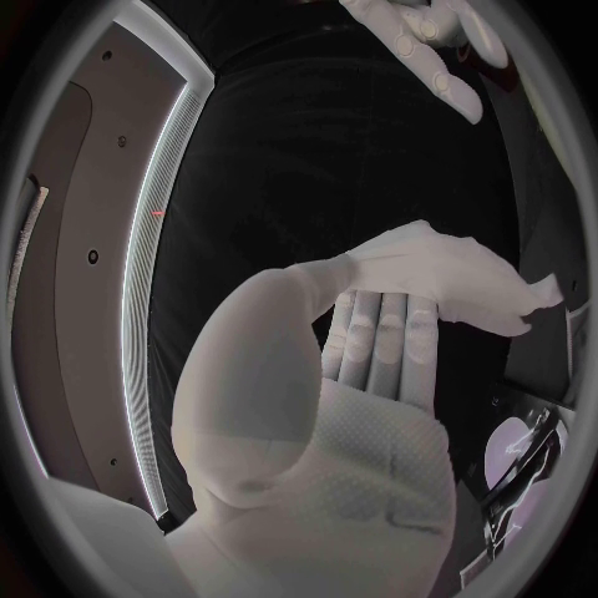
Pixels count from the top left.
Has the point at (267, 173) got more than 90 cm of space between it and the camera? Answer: No
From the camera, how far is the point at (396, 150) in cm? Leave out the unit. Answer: 46.1
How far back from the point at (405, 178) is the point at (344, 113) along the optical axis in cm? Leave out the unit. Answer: 6.8
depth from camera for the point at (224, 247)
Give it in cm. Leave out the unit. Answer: 69.7
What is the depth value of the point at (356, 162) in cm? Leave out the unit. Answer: 51.2
